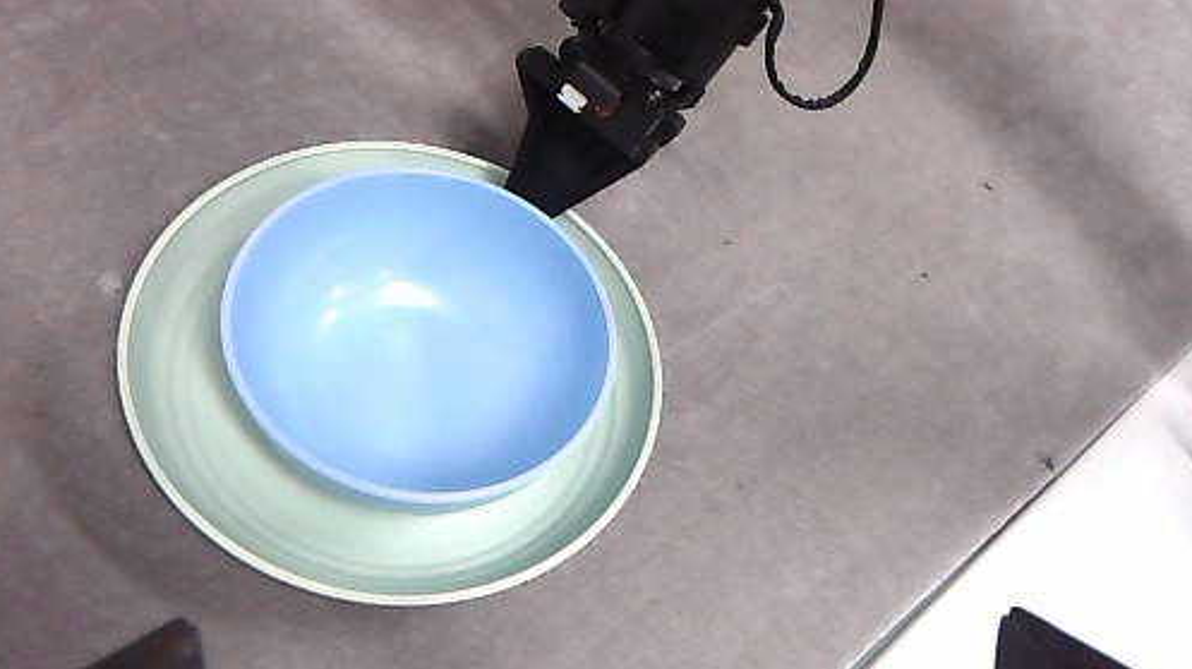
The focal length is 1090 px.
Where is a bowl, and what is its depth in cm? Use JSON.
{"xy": [420, 336], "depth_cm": 43.7}
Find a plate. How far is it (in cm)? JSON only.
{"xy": [205, 456], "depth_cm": 38.5}
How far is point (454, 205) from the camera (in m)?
0.43
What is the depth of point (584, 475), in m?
0.41
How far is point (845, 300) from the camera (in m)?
0.51
